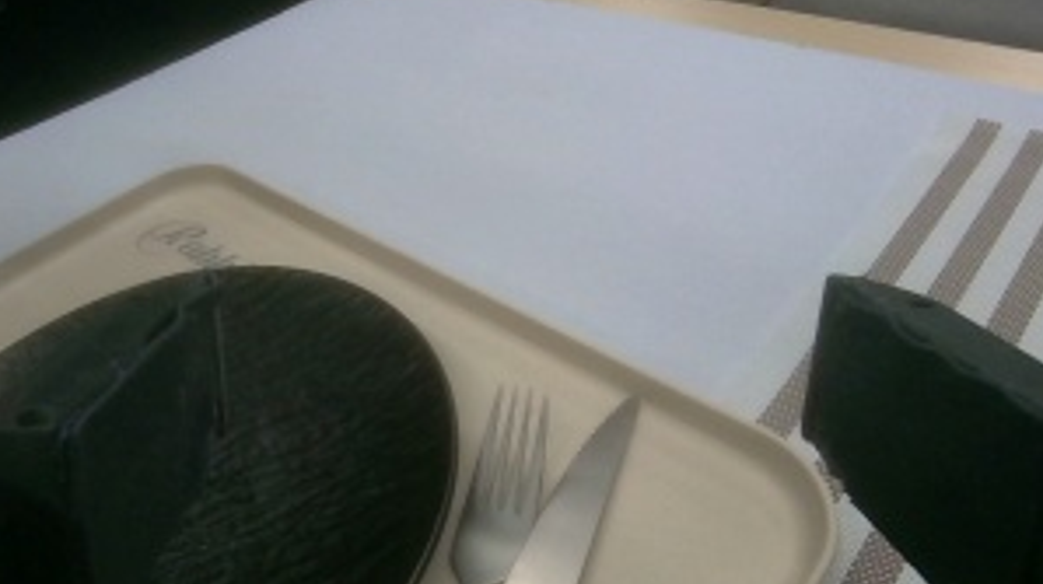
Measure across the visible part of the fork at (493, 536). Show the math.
Physical size: about 2.0 cm
Opposite edges: (460, 528), (521, 544)
Size in the image = sqrt((521 - 460)^2 + (544 - 528)^2) = 63 px
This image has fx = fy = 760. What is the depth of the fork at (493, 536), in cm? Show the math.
Depth = focal length * physical size / size in the image = 760 * 2.0 / 63 = 24.1 cm
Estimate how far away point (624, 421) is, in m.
0.27
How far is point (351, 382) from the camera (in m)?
0.28
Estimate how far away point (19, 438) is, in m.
0.06
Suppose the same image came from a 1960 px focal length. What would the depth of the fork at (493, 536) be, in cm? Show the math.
Depth = focal length * physical size / size in the image = 1960 * 2.0 / 63 = 62.2 cm
